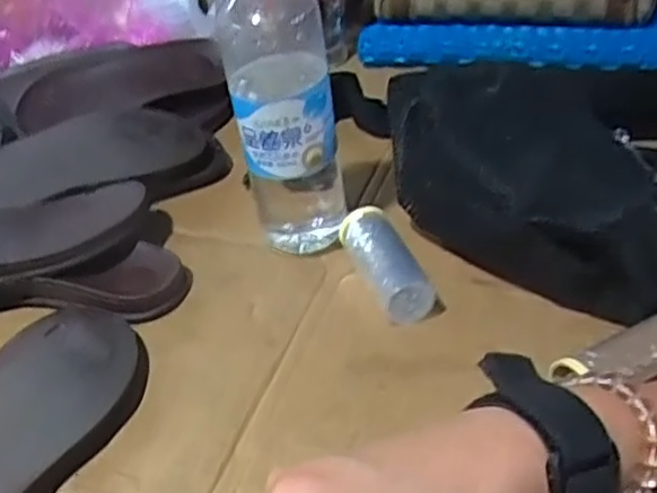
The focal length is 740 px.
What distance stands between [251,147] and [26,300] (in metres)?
0.190

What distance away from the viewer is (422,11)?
2.573 feet

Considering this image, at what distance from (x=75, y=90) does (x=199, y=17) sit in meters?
0.158

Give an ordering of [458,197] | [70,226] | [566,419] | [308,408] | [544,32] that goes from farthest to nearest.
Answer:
[544,32]
[70,226]
[458,197]
[308,408]
[566,419]

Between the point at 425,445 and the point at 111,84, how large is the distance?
51.6cm

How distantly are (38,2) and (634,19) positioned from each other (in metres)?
0.558

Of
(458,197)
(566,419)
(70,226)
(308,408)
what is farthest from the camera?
(70,226)

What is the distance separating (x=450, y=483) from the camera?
23.2 cm

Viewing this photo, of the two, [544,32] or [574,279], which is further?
[544,32]

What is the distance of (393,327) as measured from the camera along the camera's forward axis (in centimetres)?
46.6

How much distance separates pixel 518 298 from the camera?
0.493m

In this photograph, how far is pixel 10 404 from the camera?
405 millimetres

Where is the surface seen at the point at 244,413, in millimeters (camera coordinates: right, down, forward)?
(-48, 96, 414)

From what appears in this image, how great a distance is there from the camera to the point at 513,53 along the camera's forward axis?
73.0 cm

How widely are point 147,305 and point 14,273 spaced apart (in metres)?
0.093

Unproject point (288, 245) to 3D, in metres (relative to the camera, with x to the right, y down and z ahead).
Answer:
(-0.030, 0.000, 0.544)

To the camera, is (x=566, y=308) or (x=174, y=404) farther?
(x=566, y=308)

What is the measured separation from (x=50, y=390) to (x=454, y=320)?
25.3 centimetres

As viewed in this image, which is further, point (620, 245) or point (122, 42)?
point (122, 42)

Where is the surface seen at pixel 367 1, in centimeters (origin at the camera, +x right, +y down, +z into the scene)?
(4.2, -27.9, 89.2)

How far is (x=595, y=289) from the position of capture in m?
0.443

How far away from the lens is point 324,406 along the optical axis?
1.368ft

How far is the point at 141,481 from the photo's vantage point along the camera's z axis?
37.7 centimetres
